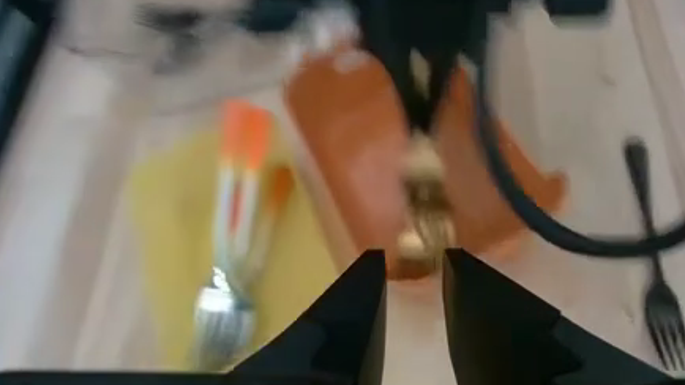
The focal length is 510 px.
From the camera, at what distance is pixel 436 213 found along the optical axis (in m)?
0.40

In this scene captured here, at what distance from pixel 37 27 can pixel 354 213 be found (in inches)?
18.09

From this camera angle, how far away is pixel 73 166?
510 mm

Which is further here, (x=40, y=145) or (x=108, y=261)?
(x=40, y=145)

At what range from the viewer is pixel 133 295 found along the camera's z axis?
1.424 feet

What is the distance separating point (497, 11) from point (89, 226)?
41.4cm

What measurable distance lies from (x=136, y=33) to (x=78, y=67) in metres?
0.07

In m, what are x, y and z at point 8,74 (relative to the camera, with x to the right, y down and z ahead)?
(-0.365, -0.129, 0.569)

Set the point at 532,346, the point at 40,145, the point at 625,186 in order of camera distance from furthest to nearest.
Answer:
the point at 40,145 > the point at 625,186 > the point at 532,346

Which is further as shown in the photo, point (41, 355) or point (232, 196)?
point (41, 355)

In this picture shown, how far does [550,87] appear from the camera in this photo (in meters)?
0.43

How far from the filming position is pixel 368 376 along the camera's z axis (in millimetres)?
68

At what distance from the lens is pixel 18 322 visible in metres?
0.45

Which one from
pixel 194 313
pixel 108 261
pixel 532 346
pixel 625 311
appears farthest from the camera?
pixel 108 261

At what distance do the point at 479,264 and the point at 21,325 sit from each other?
467 mm

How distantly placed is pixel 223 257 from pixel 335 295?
0.31 metres

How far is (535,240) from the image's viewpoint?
1.249 ft

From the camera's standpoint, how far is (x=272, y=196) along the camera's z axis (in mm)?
443

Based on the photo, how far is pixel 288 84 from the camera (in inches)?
15.61

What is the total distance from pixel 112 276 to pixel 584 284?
38.0 cm

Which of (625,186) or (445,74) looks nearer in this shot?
(445,74)

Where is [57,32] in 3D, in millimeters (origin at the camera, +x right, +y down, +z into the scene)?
(-333, -188, 605)

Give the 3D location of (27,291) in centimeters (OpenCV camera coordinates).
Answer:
(-27.5, 8.6, 45.8)
